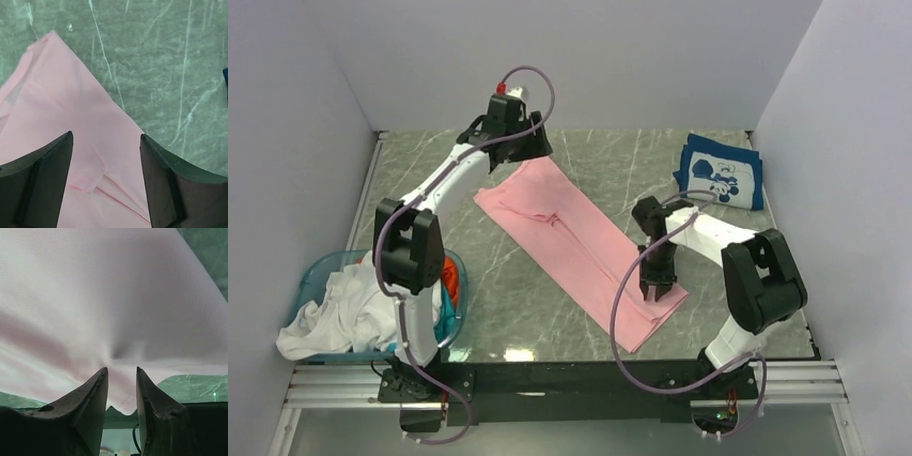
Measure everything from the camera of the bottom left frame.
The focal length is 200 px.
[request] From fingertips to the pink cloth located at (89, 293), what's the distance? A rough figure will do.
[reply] 63 mm.
